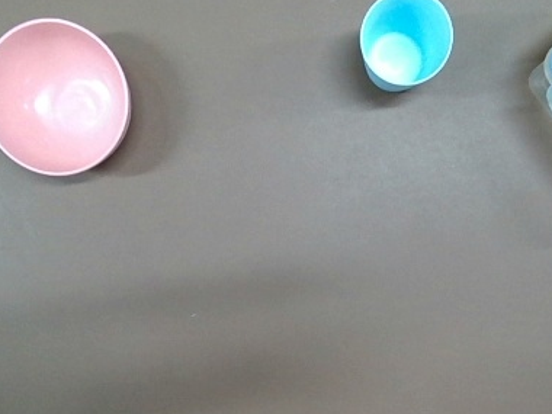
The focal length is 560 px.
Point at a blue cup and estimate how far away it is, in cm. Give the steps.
Position in the image: (406, 37)
Endpoints: (362, 52), (450, 23)
Apparent size = √((450 − 362)² + (52 − 23)²) = 93 px
Real size ≈ 8.1 cm
Depth = focal length × real size / apparent size = 560 × 8.1 / 93 = 48.8 cm
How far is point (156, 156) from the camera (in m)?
0.553
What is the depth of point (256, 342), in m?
0.581
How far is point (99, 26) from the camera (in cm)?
53.5
